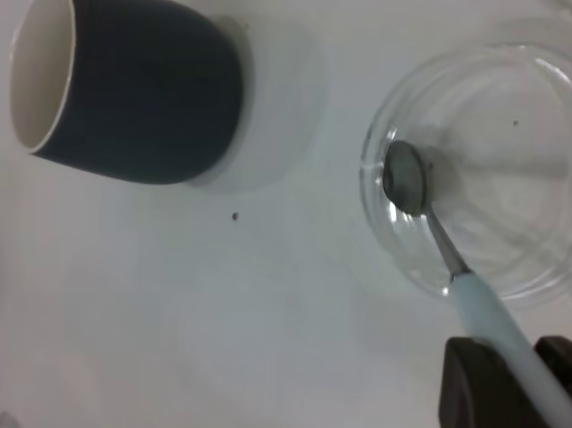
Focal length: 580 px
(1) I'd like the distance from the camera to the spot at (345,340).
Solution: approx. 9.2 inches
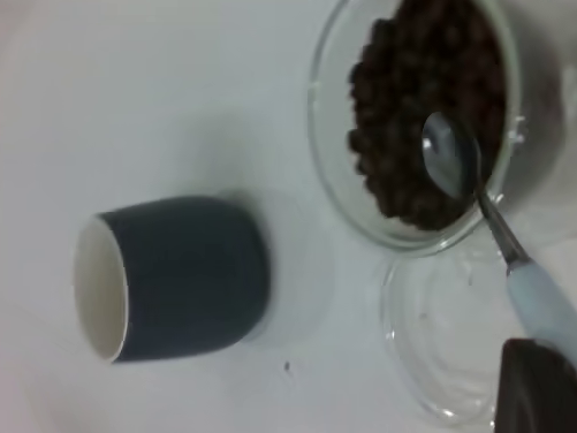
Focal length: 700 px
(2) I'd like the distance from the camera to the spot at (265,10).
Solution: approx. 15.1 inches
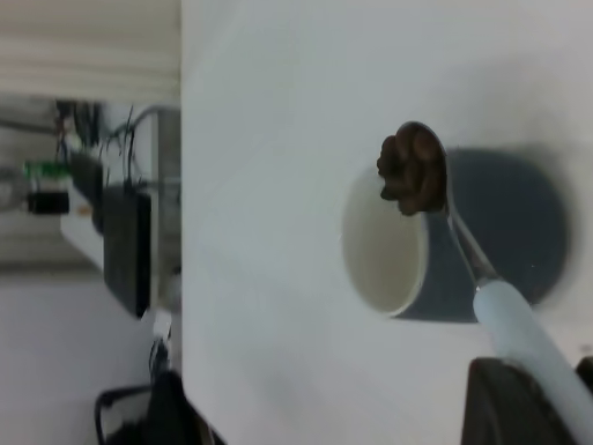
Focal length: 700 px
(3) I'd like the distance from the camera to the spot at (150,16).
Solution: approx. 34.4 inches
